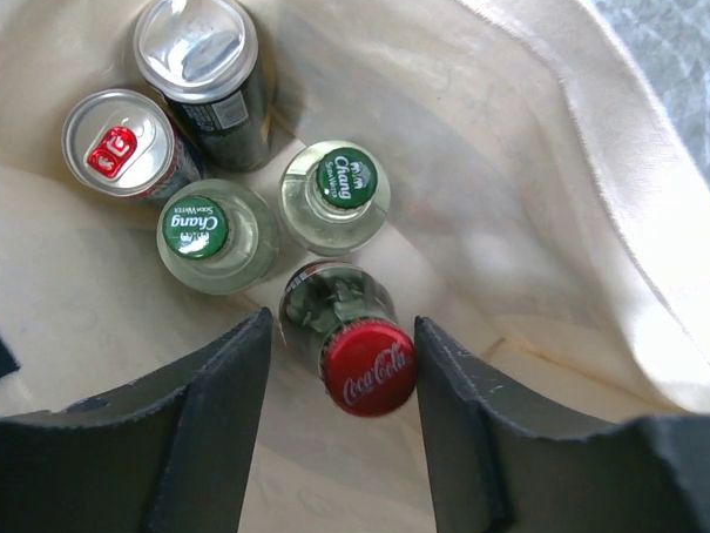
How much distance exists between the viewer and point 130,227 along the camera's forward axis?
9.94 inches

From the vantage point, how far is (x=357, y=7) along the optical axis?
177mm

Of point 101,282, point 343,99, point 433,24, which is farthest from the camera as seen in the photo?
point 343,99

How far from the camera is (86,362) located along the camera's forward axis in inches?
5.78

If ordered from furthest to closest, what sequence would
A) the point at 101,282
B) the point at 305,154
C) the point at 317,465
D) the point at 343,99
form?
the point at 343,99, the point at 305,154, the point at 317,465, the point at 101,282

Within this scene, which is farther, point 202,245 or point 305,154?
point 305,154

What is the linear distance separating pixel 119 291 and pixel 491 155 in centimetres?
18.1

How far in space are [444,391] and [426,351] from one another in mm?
25

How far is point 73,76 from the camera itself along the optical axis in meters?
0.200

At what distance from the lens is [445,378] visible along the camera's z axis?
0.094 m

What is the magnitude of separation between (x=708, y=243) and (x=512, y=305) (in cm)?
17.5

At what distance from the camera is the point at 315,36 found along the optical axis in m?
0.218

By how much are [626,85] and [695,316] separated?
0.090 metres

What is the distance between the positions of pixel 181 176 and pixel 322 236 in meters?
0.082

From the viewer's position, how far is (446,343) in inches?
4.49

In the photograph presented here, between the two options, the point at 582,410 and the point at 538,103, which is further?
the point at 582,410

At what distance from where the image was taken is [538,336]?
31.5 centimetres

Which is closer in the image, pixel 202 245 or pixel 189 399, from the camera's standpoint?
pixel 189 399

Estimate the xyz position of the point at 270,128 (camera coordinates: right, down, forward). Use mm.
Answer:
(-59, -97, 324)

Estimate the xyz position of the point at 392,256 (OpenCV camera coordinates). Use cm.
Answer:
(3.0, -0.8, 37.1)

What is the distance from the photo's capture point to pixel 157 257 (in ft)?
0.868

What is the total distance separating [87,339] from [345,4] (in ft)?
0.512

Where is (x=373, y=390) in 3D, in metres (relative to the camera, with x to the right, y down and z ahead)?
(0.005, 0.034, 0.125)
